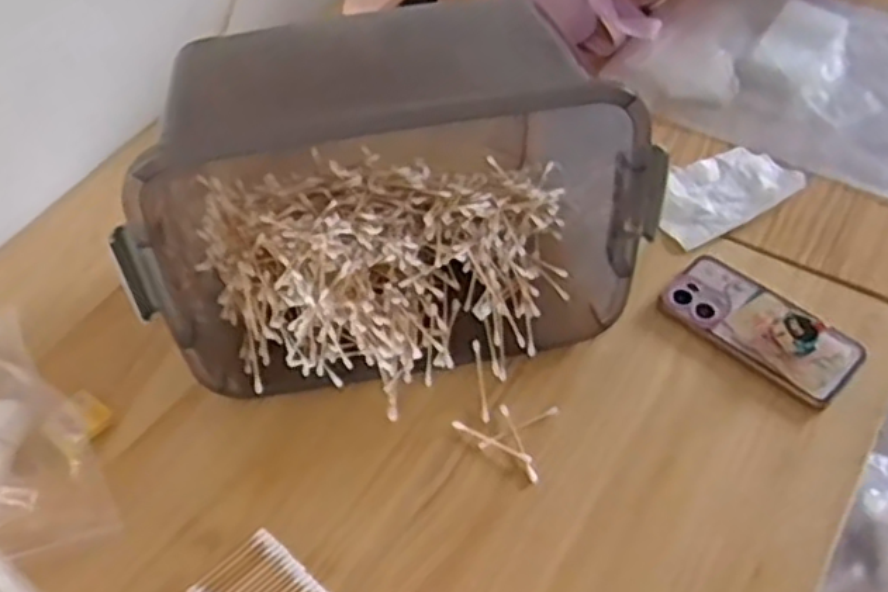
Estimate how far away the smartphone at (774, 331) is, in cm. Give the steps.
Opposite edges: (674, 276), (847, 382)
Actual size across the line of sight ≈ 17.6 cm
Size in the image = √((847 − 674)² + (382 − 276)²) = 203 px
Focal length ≈ 860 px
Depth = focal length × actual size ÷ size in the image = 860 × 17.6 ÷ 203 = 74.6 cm
